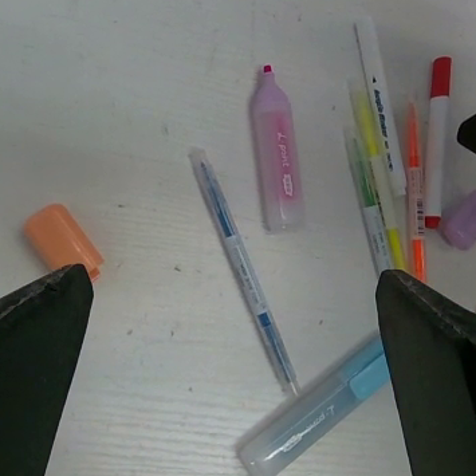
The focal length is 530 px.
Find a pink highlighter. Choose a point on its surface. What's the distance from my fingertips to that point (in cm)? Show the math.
Where the fingertips would meet: at (231, 280), depth: about 14.9 cm
Pink highlighter: at (282, 196), depth: about 31.3 cm
Ahead = object depth - fingertip depth = 31.3 - 14.9 = 16.4 cm
Right of the fingertips: about 2.4 cm
Down from the fingertips: about -3.1 cm
Distance = sqrt(ahead^2 + right^2 + down^2) = sqrt(16.4^2 + 2.4^2 + (-3.1)^2) = 16.9 cm
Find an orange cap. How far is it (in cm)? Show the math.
Position in the image: (62, 243)
Edge pixels: (44, 262), (83, 233)
Size in the image = sqrt((83 - 44)^2 + (262 - 233)^2) = 49 px
Actual size: about 2.4 cm
Distance from the camera = focal length * actual size / size in the image = 530 * 2.4 / 49 = 26.0 cm
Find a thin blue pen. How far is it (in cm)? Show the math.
Position in the image: (213, 196)
Edge pixels: (194, 149), (294, 393)
Size in the image = sqrt((294 - 194)^2 + (393 - 149)^2) = 264 px
Actual size: about 15.6 cm
Distance from the camera = focal length * actual size / size in the image = 530 * 15.6 / 264 = 31.3 cm
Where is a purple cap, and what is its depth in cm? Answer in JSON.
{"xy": [467, 219], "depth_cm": 35.1}
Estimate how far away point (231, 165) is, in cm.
31.7
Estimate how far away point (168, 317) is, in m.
0.294
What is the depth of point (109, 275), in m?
0.287
